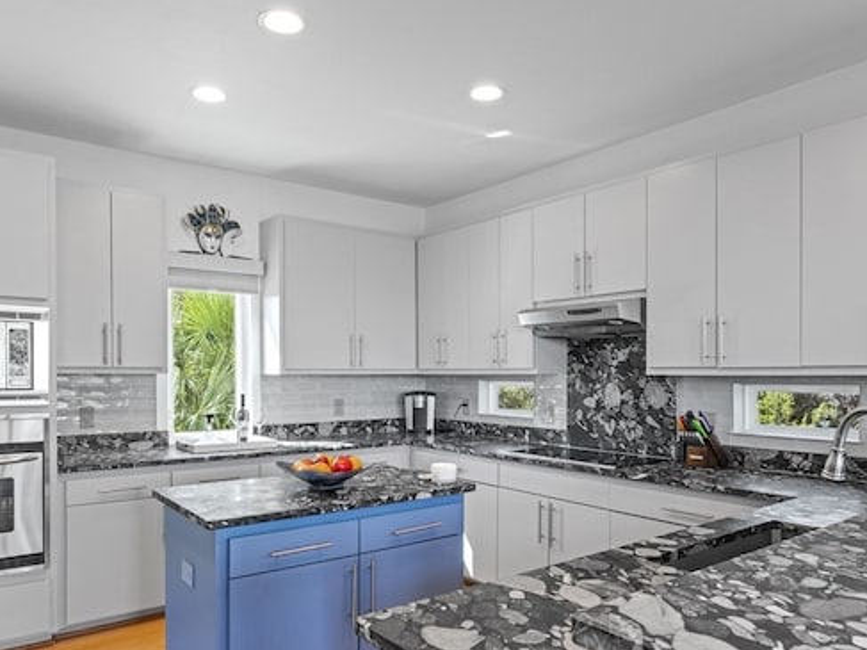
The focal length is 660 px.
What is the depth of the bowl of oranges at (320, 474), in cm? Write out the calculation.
Endpoints: (277, 465), (363, 466)
Real size ~ 32.3 cm
Size in the image = sqrt((363 - 277)**2 + (466 - 465)**2) = 86 px
Distance = focal length * real size / size in the image = 660 * 32.3 / 86 = 247.9 cm
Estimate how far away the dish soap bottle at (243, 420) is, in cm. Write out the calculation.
Endpoints: (241, 393), (243, 442)
Real size ~ 33.1 cm
Size in the image = sqrt((243 - 241)**2 + (442 - 393)**2) = 49 px
Distance = focal length * real size / size in the image = 660 * 33.1 / 49 = 445.8 cm
